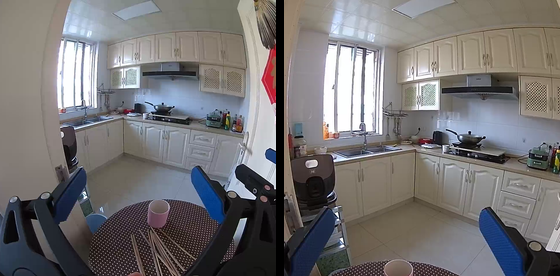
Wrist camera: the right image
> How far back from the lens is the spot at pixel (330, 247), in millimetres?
919
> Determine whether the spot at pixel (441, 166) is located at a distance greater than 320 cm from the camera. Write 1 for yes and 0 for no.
0
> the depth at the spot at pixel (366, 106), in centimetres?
253
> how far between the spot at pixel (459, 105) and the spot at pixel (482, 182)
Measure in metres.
1.19
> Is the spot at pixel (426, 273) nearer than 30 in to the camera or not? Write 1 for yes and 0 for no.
1
